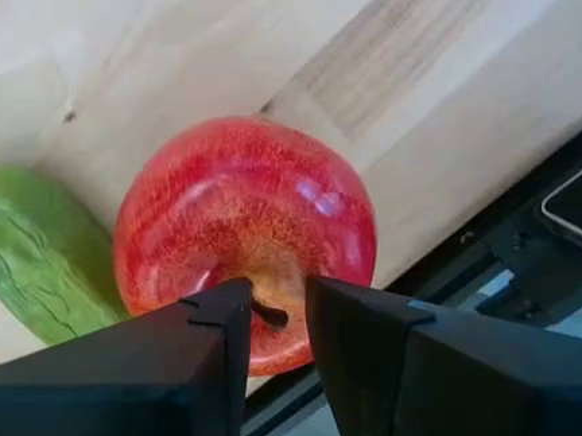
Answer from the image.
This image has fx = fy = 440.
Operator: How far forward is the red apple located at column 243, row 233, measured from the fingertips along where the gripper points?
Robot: 0.5 cm
